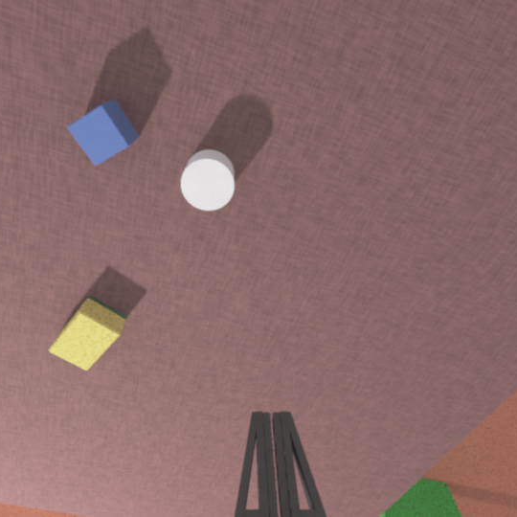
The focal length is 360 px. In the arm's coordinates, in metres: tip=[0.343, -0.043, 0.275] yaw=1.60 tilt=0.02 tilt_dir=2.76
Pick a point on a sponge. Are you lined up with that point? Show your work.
Sponge: at (88, 333)
Where the gripper would land: (246, 156)
Gap right in the image ≈ -0.208 m
Gap up in the image ≈ -0.222 m
Image right, in the arm's axes = (cos(yaw), sin(yaw)) = (cos(1.60), sin(1.60)) = (-0.029, 1.000)
Image up, in the arm's axes = (-sin(yaw), cos(yaw)) = (-1.000, -0.029)
Move = gap right * image right + gap up * image up = -0.208 * (-0.029, 1.000) + (-0.222) * (-1.000, -0.029) = (0.228, -0.202) m
New position = tip + move = (0.343, -0.043) + (0.228, -0.202) = (0.571, -0.245) m
Distance to move = sqrt(0.228^2 + (-0.202)^2) = 0.305 m
Lined up (within 0.02 m)? 0.305 >= 0.02, so no
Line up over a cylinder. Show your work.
Cylinder: at (208, 180)
Where the gripper would land: (246, 156)
Gap right in the image ≈ -0.040 m
Gap up in the image ≈ -0.015 m
Image right, in the arm's axes = (cos(yaw), sin(yaw)) = (cos(1.60), sin(1.60)) = (-0.029, 1.000)
Image up, in the arm's axes = (-sin(yaw), cos(yaw)) = (-1.000, -0.029)
Move = gap right * image right + gap up * image up = -0.040 * (-0.029, 1.000) + (-0.015) * (-1.000, -0.029) = (0.016, -0.040) m
New position = tip + move = (0.343, -0.043) + (0.016, -0.040) = (0.359, -0.083) m
Distance to move = sqrt(0.016^2 + (-0.040)^2) = 0.043 m
Lined up to begin with (within 0.02 m)? 0.043 >= 0.02, so no
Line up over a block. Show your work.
Block: at (103, 131)
Where the gripper would land: (246, 156)
Gap right in the image ≈ -0.137 m
Gap up in the image ≈ 0.035 m
Image right, in the arm's axes = (cos(yaw), sin(yaw)) = (cos(1.60), sin(1.60)) = (-0.029, 1.000)
Image up, in the arm's axes = (-sin(yaw), cos(yaw)) = (-1.000, -0.029)
Move = gap right * image right + gap up * image up = -0.137 * (-0.029, 1.000) + 0.035 * (-1.000, -0.029) = (-0.031, -0.138) m
New position = tip + move = (0.343, -0.043) + (-0.031, -0.138) = (0.312, -0.181) m
Distance to move = sqrt((-0.031)^2 + (-0.138)^2) = 0.141 m
Lined up to begin with (within 0.02 m)? 0.141 >= 0.02, so no
